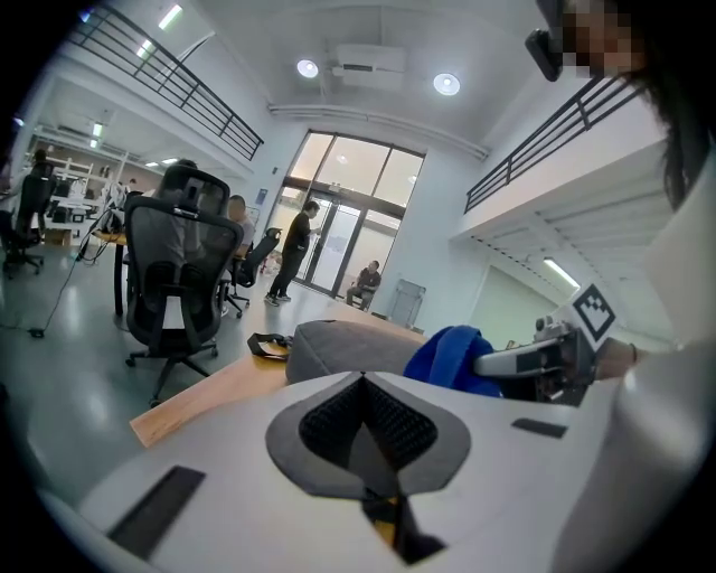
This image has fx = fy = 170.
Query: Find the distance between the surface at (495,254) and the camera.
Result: The range from the camera to the surface at (495,254) is 3.49 meters.
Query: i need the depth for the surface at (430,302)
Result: The distance from the camera to the surface at (430,302) is 3.75 meters.
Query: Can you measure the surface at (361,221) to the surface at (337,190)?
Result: Going straight from the surface at (361,221) to the surface at (337,190) covers 1.06 meters.
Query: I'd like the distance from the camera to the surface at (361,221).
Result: In this image, the depth of the surface at (361,221) is roughly 4.07 meters.
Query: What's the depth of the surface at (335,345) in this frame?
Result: The photo places the surface at (335,345) at a depth of 0.25 meters.
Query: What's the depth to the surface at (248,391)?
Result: The surface at (248,391) lies at roughly 0.23 meters from the camera.
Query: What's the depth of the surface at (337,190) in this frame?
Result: In camera coordinates, the surface at (337,190) has a depth of 4.02 meters.
